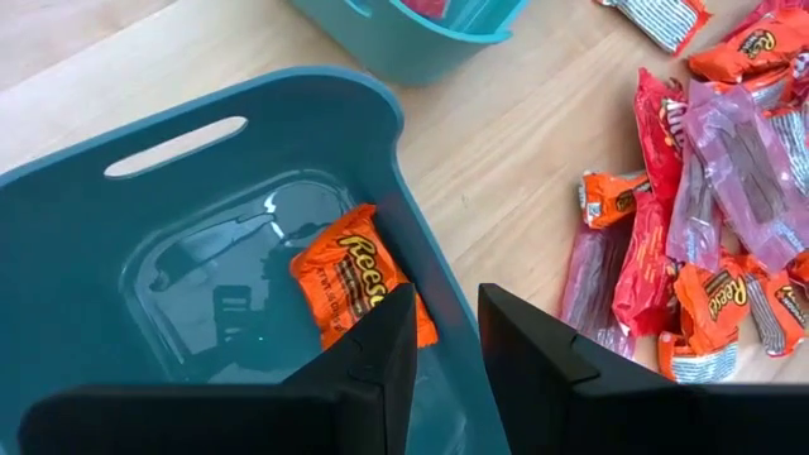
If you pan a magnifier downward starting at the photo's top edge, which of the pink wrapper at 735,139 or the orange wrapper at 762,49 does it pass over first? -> the orange wrapper
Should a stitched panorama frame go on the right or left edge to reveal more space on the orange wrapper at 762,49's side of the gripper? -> right
